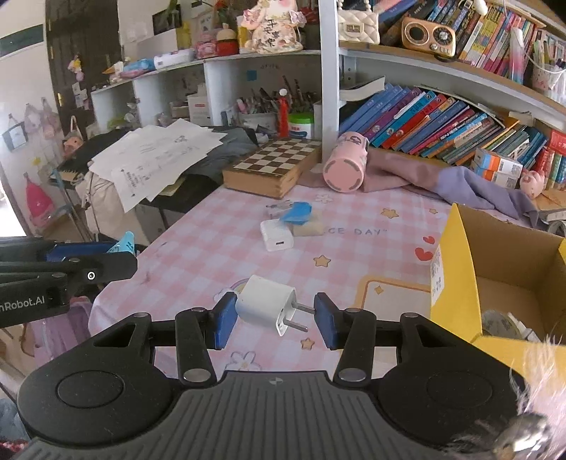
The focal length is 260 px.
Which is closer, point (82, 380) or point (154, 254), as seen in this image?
point (82, 380)

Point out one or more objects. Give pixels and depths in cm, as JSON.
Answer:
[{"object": "yellow cardboard box", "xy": [455, 283], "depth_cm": 24.3}, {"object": "white plug adapter", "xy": [264, 304], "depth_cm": 13.5}]

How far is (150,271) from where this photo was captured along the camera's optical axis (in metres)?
0.397

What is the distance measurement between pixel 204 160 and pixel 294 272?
38.2 cm

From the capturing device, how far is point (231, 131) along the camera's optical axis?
2.224 feet

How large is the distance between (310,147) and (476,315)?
589mm

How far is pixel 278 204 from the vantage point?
505mm

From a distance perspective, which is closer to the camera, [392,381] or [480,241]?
[392,381]

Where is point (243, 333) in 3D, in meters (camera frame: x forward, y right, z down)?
(0.308, -0.037, 0.117)

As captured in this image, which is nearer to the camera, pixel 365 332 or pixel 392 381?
pixel 392 381

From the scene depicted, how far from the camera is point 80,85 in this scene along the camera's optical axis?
1290 mm

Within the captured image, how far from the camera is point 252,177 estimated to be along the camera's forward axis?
54.7 cm

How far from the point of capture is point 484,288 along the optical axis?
321 millimetres

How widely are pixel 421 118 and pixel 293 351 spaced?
0.648m

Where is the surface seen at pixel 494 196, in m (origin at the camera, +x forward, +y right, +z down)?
(0.490, 0.556, -0.103)

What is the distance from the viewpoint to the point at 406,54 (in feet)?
1.455

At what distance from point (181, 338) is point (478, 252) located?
1.386 feet

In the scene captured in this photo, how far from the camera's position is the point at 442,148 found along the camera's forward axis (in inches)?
23.31
